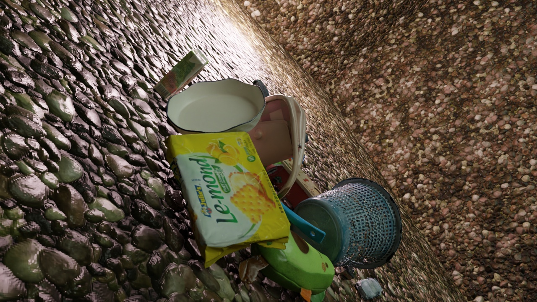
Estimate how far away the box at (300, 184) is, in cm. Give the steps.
Edges: (270, 165), (296, 206)
Physical size: about 13.1 cm
Apparent size = sqrt((296 - 270)^2 + (206 - 165)^2) = 49 px
Focal length: about 380 px
Depth = focal length * physical size / apparent size = 380 * 13.1 / 49 = 101.6 cm
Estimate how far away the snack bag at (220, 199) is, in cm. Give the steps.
Edges: (172, 135), (217, 261)
Physical size: about 22.8 cm
Apparent size = sqrt((217 - 172)^2 + (261 - 135)^2) = 134 px
Depth = focal length * physical size / apparent size = 380 * 22.8 / 134 = 64.7 cm
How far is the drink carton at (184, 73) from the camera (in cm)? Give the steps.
Edges: (160, 95), (203, 53)
Physical size: about 13.1 cm
Apparent size = sqrt((203 - 160)^2 + (95 - 53)^2) = 60 px
Depth = focal length * physical size / apparent size = 380 * 13.1 / 60 = 83.0 cm
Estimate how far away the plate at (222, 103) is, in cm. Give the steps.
Edges: (166, 107), (265, 104)
Physical size: about 20.7 cm
Apparent size = sqrt((265 - 166)^2 + (107 - 104)^2) = 99 px
Depth = focal length * physical size / apparent size = 380 * 20.7 / 99 = 79.5 cm
